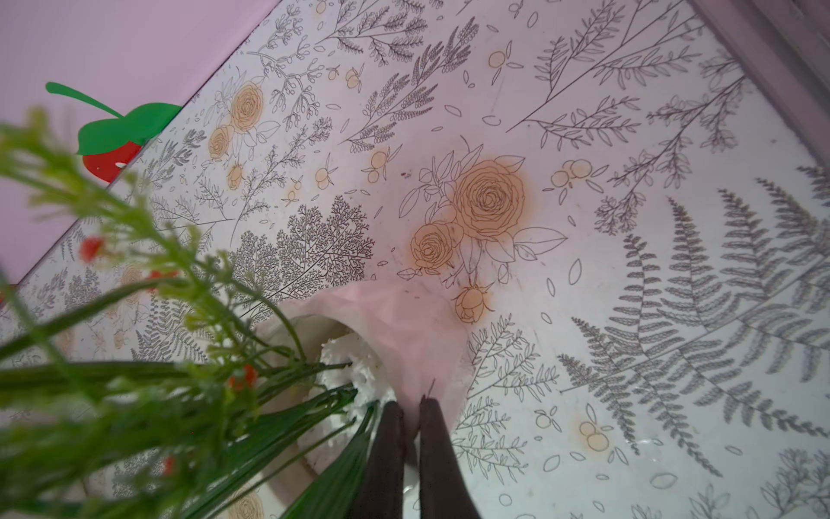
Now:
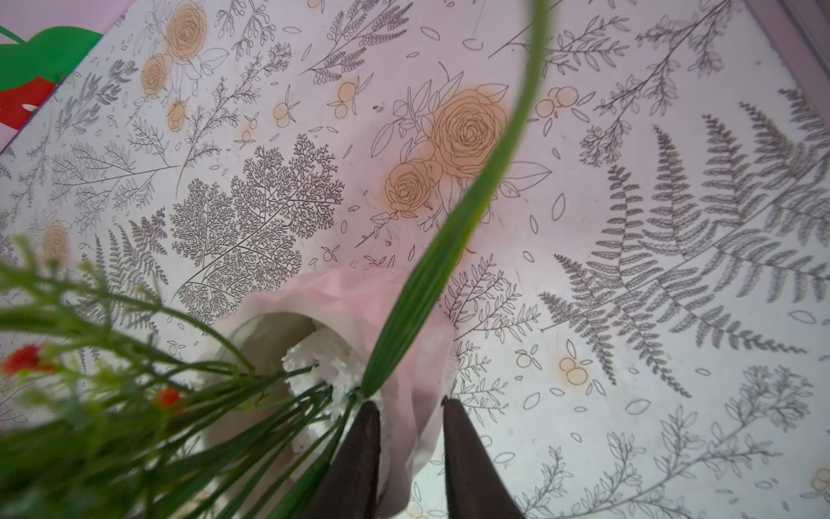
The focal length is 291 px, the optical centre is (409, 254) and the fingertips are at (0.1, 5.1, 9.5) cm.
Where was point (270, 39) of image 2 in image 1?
[315, 114]
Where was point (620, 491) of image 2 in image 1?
out of view
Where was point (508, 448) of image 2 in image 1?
[528, 509]
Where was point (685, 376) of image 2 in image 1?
[714, 453]
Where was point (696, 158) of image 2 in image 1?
[714, 231]
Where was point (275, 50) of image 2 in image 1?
[318, 123]
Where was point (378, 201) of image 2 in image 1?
[404, 258]
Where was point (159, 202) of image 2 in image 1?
[216, 249]
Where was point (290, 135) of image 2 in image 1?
[328, 196]
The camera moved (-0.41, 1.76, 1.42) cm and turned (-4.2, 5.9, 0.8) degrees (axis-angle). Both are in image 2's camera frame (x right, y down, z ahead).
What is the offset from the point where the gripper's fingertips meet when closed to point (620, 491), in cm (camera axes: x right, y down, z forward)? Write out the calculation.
Same point in image 1: out of view, so can't triangulate
Estimated depth ≈ 13.6 cm
Right of the camera ≈ 9.9 cm
Down from the camera ≈ 10.3 cm
Offset = (right, down, depth) - fingertips = (9.9, 10.3, 13.6) - (0.1, 5.1, 9.5) = (9.8, 5.2, 4.1) cm
Between the fingers? no
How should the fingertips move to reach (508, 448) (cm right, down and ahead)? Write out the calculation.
Same point in image 1: (528, 509)
Lens distortion: small
With the camera's turn undone = (528, 509) rotated by (4.2, -5.9, -0.8) degrees = (492, 464)
Parallax in x = 492 - 508 = -16 px
Pixels from centre = 492 - 409 = 83 px
Depth = (focal length × move right - pixels from centre × move ahead) / parallax = (291 × (-0.41) - 83 × 1.42) / (-16) = (-119.31 - 117.86) / (-16) = -237.17 / (-16) = 14.8 cm
Right of the camera ≈ 5.0 cm
Down from the camera ≈ 9.2 cm
Offset = (right, down, depth) - fingertips = (5.0, 9.2, 14.8) - (0.1, 5.1, 9.5) = (4.9, 4.1, 5.3) cm
Between the fingers? no
